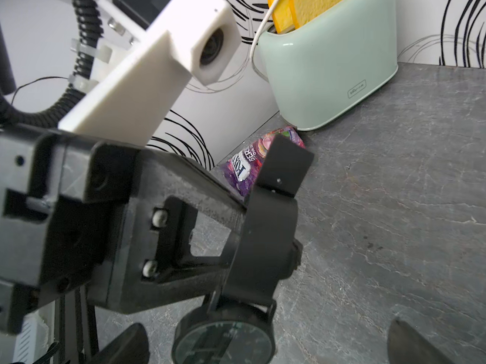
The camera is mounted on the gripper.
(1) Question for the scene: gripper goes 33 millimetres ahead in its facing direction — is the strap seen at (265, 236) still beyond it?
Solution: No
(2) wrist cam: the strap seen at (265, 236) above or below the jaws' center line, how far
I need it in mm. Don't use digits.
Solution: Thirty-one millimetres up
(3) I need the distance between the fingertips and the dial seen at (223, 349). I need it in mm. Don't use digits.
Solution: Twenty millimetres
